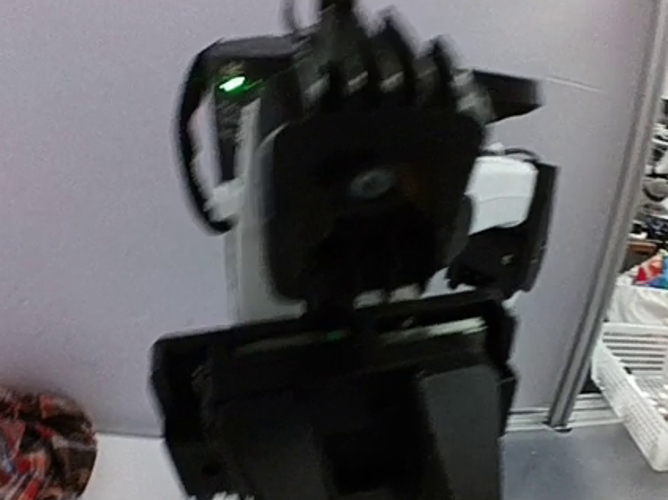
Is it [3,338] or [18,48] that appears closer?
[18,48]

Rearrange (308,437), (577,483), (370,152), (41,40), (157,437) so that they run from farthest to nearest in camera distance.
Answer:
1. (157,437)
2. (577,483)
3. (41,40)
4. (308,437)
5. (370,152)

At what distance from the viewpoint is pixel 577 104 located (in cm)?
60.5

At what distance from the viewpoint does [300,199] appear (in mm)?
83

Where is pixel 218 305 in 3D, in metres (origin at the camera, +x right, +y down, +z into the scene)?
(-0.154, 0.072, 0.704)

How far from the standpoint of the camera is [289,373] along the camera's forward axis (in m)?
0.12

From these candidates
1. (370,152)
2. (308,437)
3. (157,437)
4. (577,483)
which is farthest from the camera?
(157,437)

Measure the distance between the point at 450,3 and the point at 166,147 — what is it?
0.37 meters

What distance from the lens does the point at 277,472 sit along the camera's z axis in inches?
3.95

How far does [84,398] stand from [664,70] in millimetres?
944

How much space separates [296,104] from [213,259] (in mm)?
625

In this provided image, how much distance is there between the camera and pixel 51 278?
67.9cm

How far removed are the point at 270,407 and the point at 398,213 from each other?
5.0 centimetres

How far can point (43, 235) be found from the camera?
0.66 metres

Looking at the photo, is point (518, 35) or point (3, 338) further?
point (3, 338)

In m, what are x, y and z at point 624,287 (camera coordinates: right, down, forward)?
(0.704, 0.086, 1.171)

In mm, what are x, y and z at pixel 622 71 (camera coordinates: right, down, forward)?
(359, -232, 587)

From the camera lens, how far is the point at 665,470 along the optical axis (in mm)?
685

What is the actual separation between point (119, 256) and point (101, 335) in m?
0.13

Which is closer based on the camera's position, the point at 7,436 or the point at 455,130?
the point at 455,130

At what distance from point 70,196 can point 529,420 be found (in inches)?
29.83

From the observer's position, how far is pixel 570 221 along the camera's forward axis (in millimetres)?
669

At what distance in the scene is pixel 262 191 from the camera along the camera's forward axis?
83mm
